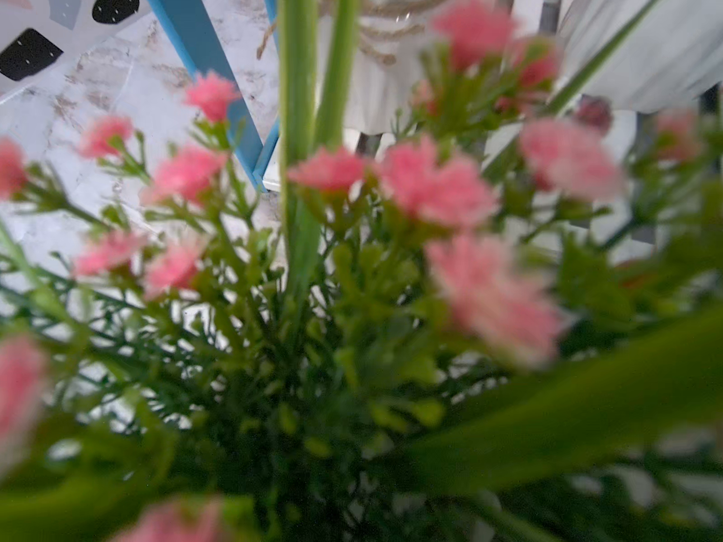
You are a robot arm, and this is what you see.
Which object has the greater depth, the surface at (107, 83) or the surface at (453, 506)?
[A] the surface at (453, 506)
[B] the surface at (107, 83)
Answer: [B] the surface at (107, 83)
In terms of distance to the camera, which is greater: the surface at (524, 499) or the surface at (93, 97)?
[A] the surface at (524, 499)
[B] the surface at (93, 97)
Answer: [B] the surface at (93, 97)
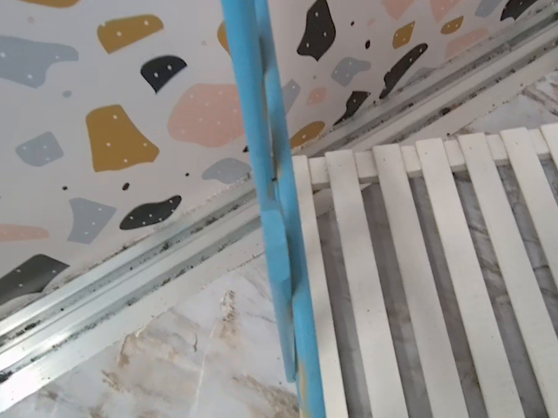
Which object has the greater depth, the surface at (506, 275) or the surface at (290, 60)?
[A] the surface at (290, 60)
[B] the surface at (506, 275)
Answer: [A] the surface at (290, 60)
